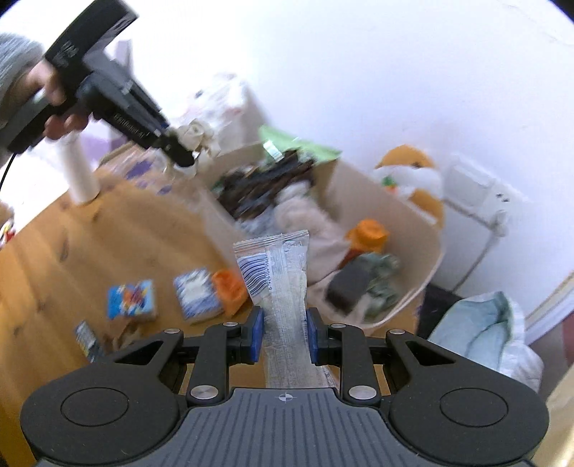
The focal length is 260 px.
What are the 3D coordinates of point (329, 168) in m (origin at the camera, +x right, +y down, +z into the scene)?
(0.071, -0.129, 0.393)

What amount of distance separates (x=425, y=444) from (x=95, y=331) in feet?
1.234

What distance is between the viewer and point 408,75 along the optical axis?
12.13 inches

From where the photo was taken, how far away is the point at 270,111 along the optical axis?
46.5cm

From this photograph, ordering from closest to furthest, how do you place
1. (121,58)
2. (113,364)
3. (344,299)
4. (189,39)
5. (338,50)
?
(113,364) → (344,299) → (338,50) → (189,39) → (121,58)

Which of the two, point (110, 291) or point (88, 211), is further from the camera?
point (88, 211)

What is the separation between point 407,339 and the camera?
8.2 cm

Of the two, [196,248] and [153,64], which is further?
[153,64]

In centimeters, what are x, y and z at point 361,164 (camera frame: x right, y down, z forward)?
(14.2, -15.8, 45.2)

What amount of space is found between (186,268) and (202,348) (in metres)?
0.310

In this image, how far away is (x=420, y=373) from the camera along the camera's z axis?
61 mm

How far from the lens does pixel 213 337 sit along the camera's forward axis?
0.086m

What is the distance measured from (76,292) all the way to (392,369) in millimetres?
421

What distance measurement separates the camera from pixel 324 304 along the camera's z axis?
27.9 centimetres

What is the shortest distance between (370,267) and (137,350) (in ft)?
0.938

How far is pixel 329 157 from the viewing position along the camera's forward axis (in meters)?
0.367

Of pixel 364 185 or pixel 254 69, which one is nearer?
pixel 364 185

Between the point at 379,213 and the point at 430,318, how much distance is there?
0.223 m

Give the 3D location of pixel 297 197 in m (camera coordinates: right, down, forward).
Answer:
(0.018, -0.068, 0.324)

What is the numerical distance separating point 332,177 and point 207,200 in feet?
0.656

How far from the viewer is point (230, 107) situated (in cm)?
39.5

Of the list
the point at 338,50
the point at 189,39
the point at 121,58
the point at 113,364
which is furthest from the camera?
the point at 121,58

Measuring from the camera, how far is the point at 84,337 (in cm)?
25.6
